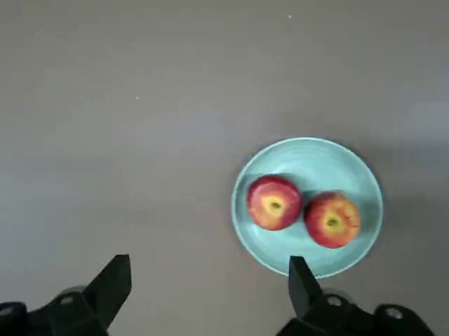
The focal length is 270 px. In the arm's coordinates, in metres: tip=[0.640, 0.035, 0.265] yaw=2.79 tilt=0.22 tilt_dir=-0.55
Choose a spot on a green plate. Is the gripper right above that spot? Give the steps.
Green plate: at (318, 164)
Where the gripper would land: (254, 200)
Offset right in the image: about 0.081 m
Offset up in the image: about 0.041 m
Image right, in the arm's axes = (cos(yaw), sin(yaw)) = (cos(2.79), sin(2.79)) = (-0.939, 0.344)
Image up, in the arm's axes = (-sin(yaw), cos(yaw)) = (-0.344, -0.939)
Move = offset right * image right + offset up * image up = 0.081 * (-0.939, 0.344) + 0.041 * (-0.344, -0.939) = (-0.090, -0.011) m
Goal = tip + move = (0.640, 0.035) + (-0.090, -0.011) = (0.550, 0.024) m
Length of the move = sqrt((-0.090)^2 + (-0.011)^2) = 0.091 m
Lined up (within 0.02 m)? 0.091 >= 0.02, so no
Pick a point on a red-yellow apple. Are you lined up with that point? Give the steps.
Red-yellow apple: at (331, 215)
Where the gripper would land: (254, 200)
Offset right in the image: about 0.092 m
Offset up in the image: about -0.016 m
Image right, in the arm's axes = (cos(yaw), sin(yaw)) = (cos(2.79), sin(2.79)) = (-0.939, 0.344)
Image up, in the arm's axes = (-sin(yaw), cos(yaw)) = (-0.344, -0.939)
Move = offset right * image right + offset up * image up = 0.092 * (-0.939, 0.344) + (-0.016) * (-0.344, -0.939) = (-0.081, 0.047) m
Goal = tip + move = (0.640, 0.035) + (-0.081, 0.047) = (0.559, 0.082) m
Length of the move = sqrt((-0.081)^2 + 0.047^2) = 0.094 m
Lined up (within 0.02 m)? 0.094 >= 0.02, so no
